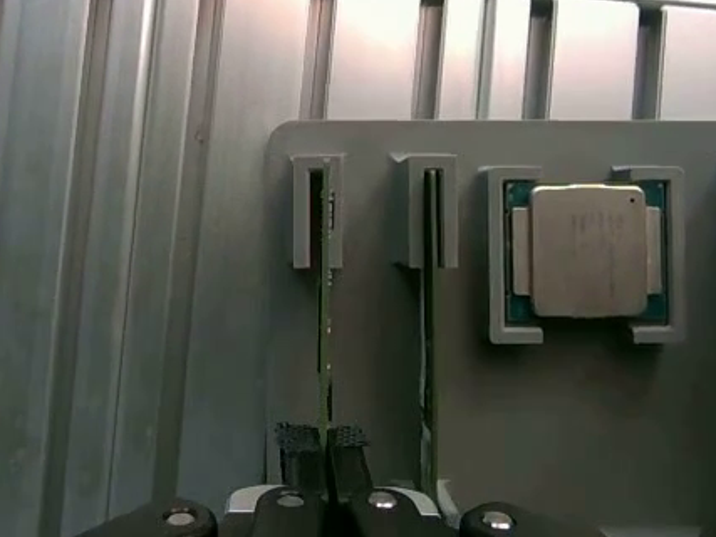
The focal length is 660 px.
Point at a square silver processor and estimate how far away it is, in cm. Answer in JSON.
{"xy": [589, 229], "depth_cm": 21.6}
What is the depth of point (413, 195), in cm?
21.2
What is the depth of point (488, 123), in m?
0.23
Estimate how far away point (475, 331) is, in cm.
22.9
